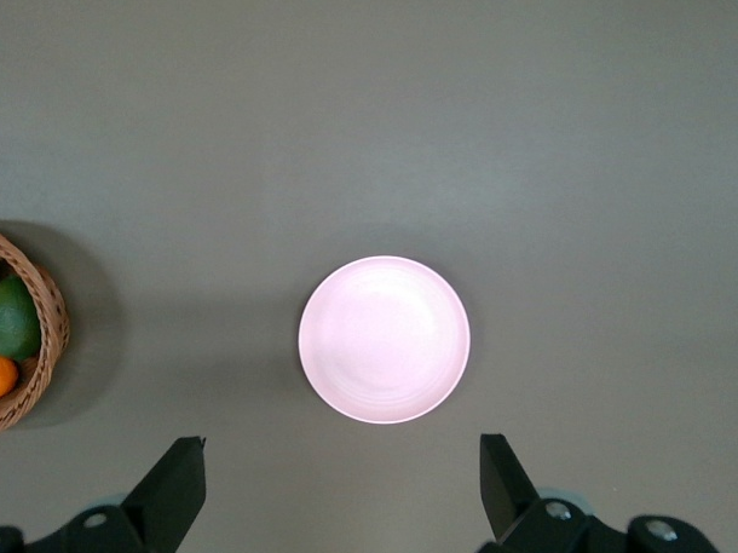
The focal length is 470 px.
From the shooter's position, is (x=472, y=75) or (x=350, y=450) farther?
(x=350, y=450)

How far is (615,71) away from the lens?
0.531m

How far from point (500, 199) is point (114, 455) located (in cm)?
56.2

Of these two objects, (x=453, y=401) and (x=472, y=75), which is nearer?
(x=472, y=75)

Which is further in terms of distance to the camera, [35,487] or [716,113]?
[35,487]

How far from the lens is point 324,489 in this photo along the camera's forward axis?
1.902ft

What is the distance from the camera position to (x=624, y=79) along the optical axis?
53.2cm

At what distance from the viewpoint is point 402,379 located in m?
0.559

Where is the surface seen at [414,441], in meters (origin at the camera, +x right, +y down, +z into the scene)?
(0.056, 0.202, 0.574)

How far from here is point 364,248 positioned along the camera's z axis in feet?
1.808

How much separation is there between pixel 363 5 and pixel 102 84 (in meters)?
0.312

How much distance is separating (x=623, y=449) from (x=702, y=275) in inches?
9.19

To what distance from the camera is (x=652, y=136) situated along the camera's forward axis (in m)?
0.538

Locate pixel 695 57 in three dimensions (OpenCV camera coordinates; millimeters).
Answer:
(376, -253, 530)

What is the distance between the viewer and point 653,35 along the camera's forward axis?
20.76 inches

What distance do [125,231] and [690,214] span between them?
66.8cm

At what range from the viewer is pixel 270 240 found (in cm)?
55.0

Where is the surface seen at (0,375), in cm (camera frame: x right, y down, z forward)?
(-40.0, 10.8, 50.8)

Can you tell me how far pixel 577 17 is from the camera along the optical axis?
525 mm

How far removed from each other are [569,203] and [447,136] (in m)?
0.165

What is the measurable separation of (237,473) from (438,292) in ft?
1.092
